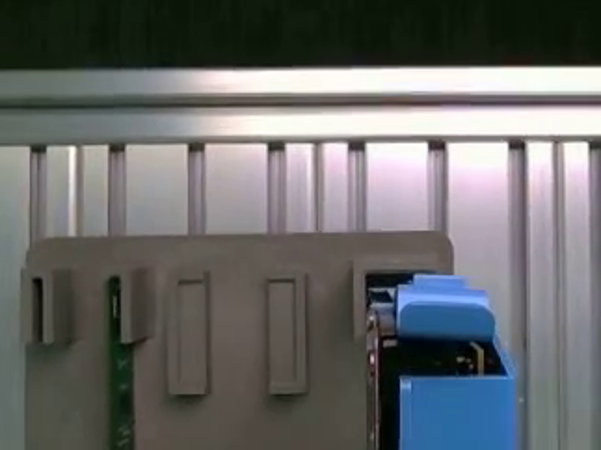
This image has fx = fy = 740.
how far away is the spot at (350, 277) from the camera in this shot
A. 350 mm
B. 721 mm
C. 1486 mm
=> A
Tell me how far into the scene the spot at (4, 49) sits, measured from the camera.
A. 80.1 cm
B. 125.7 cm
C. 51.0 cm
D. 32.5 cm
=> B
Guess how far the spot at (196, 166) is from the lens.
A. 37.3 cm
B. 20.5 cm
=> A
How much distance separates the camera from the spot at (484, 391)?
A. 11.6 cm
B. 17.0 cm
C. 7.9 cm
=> A
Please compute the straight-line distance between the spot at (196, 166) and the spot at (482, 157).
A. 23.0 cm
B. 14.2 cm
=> B
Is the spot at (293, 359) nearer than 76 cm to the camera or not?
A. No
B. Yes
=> B
